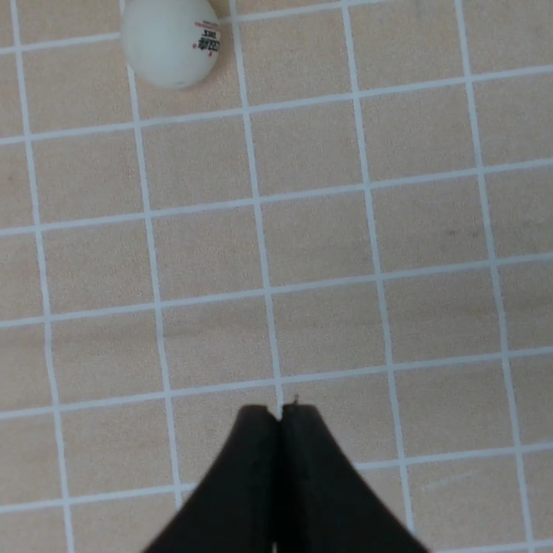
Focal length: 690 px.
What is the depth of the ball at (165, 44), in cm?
26.8
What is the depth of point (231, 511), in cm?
8.2
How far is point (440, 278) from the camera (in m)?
0.29
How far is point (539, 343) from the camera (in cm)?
29.2
